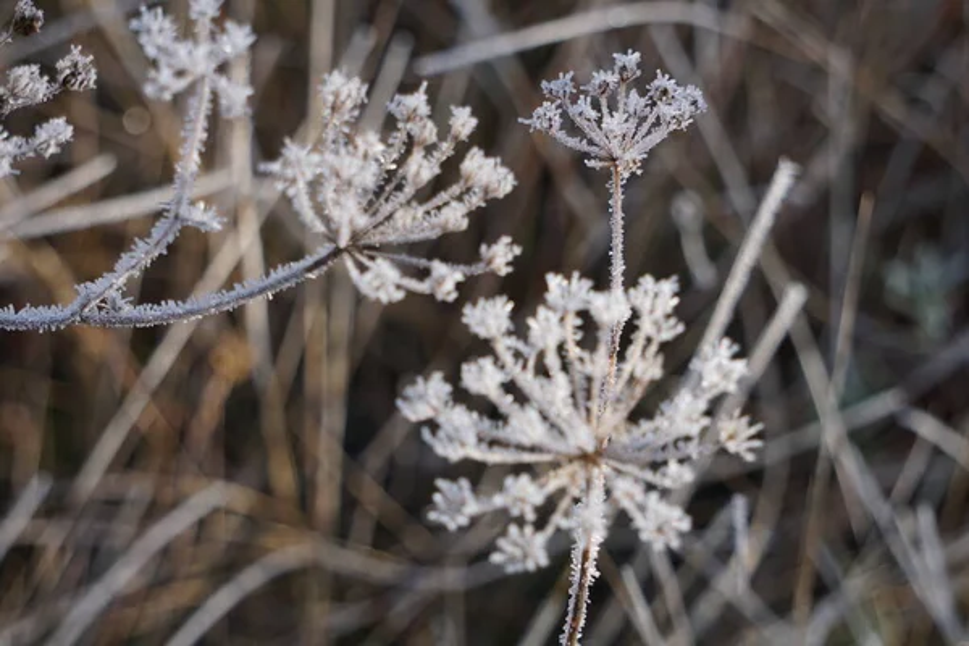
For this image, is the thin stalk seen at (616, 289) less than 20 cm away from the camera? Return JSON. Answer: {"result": false}
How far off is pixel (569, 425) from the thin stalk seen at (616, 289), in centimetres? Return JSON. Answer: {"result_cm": 2.6}
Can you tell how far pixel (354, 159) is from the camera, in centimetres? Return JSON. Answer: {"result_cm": 26.8}
